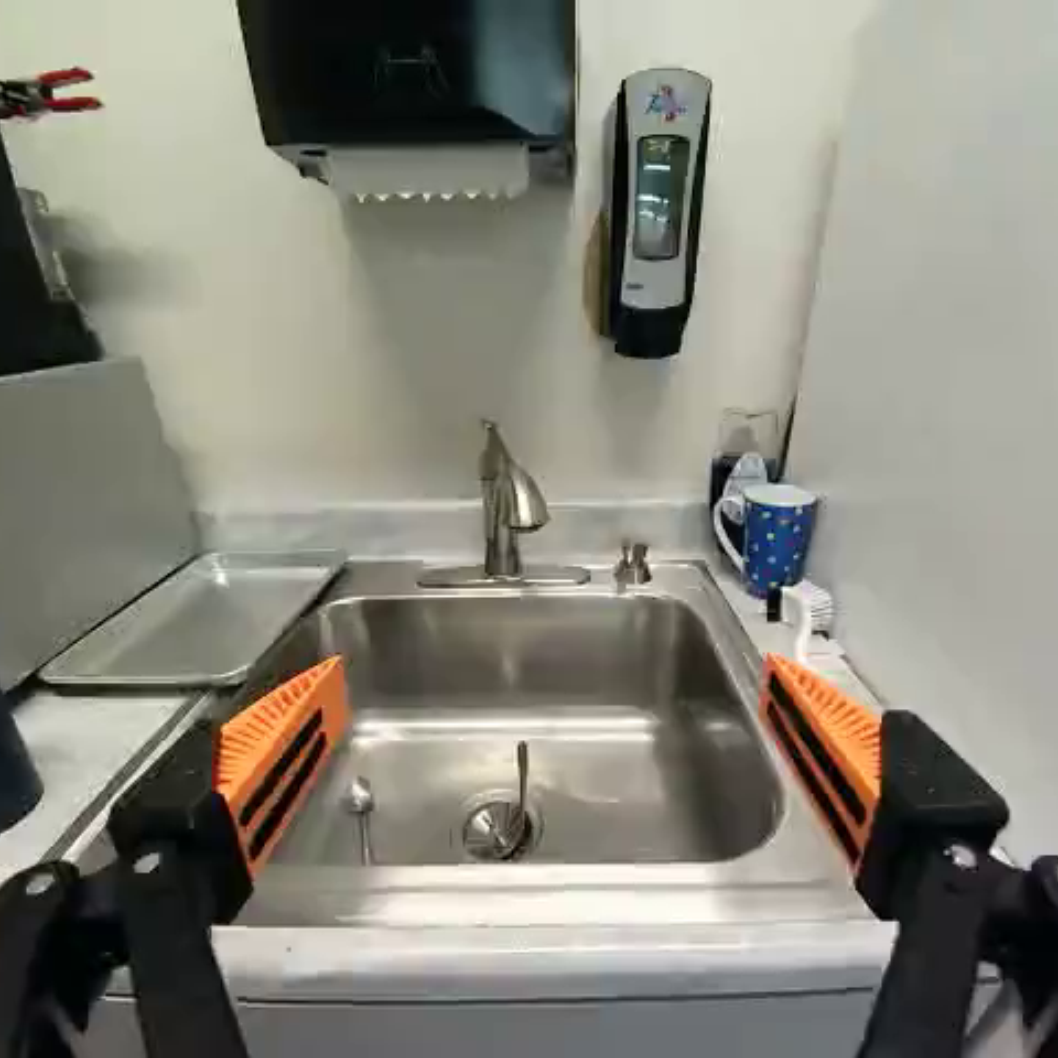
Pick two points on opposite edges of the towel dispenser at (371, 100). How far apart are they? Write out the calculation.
True size ≈ 28.9 cm
Edge pixels: (254, 100), (571, 100)
Size in pixels = 571 − 254 = 317 px
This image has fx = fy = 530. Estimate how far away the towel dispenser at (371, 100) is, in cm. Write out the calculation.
Depth = focal length × true size / size in pixels = 530 × 28.9 / 317 = 48.3 cm
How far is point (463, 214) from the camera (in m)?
0.70
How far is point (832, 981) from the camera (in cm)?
33.8
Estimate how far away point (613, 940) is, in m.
0.34
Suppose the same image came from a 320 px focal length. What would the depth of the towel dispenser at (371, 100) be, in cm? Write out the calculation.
Depth = focal length × true size / size in pixels = 320 × 28.9 / 317 = 29.2 cm
